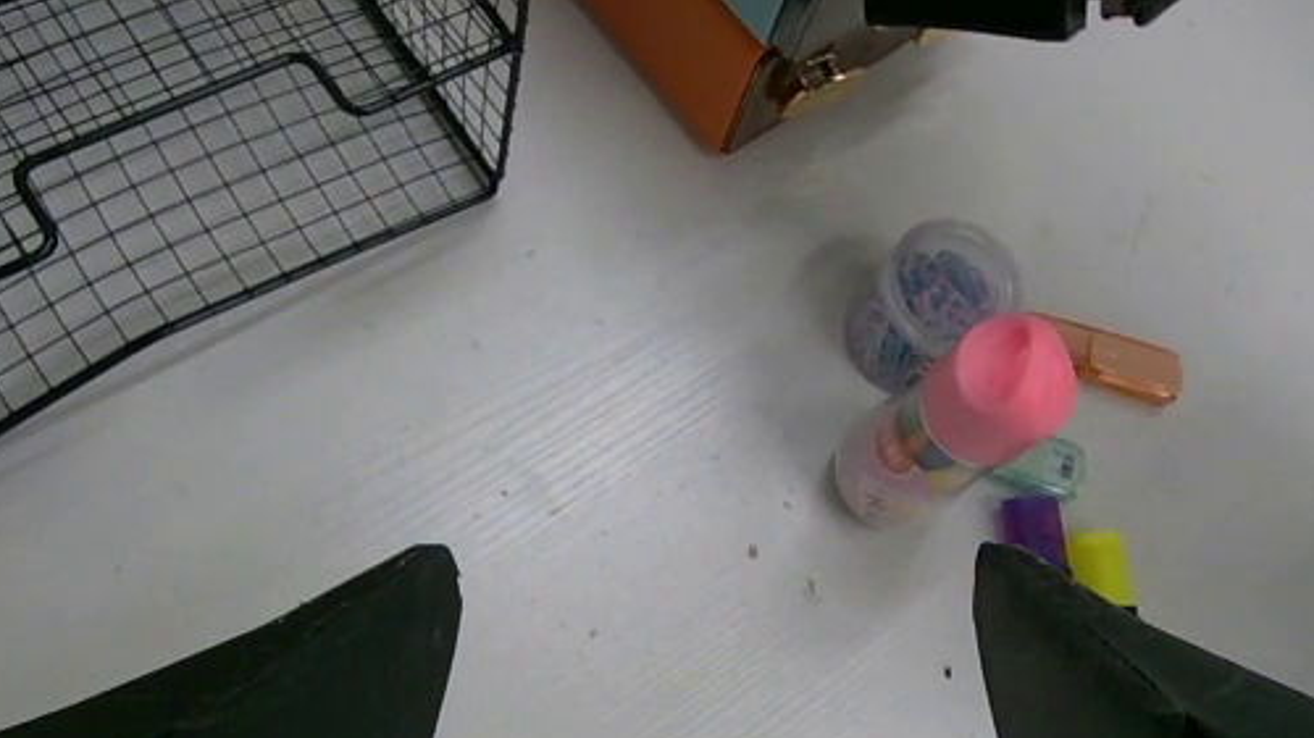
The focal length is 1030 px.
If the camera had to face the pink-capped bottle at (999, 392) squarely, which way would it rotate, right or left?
right
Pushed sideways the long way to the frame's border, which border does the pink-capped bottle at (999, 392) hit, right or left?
left
